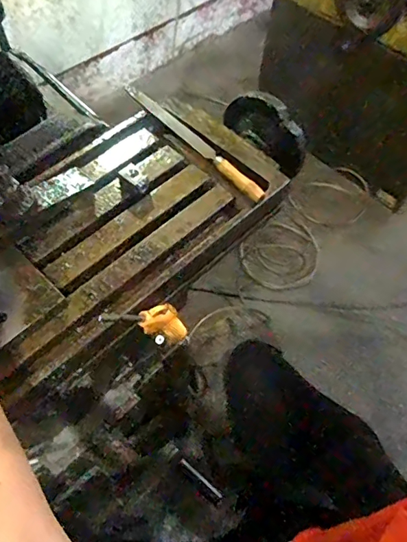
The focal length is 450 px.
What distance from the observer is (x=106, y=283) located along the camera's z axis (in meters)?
0.513

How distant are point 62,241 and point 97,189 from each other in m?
0.089

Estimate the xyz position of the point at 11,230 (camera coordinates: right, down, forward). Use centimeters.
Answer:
(-23.0, -4.8, 52.3)

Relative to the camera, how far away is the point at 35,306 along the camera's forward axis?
18.52 inches

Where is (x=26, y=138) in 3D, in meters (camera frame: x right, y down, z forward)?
(-0.240, -0.179, 0.602)

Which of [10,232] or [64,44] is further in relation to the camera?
[64,44]

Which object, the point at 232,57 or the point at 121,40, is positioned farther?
the point at 232,57

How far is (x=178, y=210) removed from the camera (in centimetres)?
58.5

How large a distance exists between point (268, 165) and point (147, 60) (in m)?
1.727

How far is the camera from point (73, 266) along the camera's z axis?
20.84 inches

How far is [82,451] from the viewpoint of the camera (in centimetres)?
57.8

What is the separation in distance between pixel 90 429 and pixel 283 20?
1.590 meters

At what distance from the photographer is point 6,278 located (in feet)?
1.604

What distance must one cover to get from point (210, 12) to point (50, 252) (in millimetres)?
2043

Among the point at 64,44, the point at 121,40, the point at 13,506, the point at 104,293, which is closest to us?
the point at 13,506

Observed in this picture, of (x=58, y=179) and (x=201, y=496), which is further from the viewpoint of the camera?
(x=201, y=496)

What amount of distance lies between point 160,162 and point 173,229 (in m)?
0.112

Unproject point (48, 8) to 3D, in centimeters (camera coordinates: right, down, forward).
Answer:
(-54.7, -91.8, 159.6)

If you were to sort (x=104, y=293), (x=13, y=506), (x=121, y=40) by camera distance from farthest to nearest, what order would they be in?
(x=121, y=40), (x=104, y=293), (x=13, y=506)

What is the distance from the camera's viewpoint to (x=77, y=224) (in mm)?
561

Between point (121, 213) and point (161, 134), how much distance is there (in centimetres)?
15.9

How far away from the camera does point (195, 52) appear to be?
2.219 meters

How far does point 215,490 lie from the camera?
0.617m
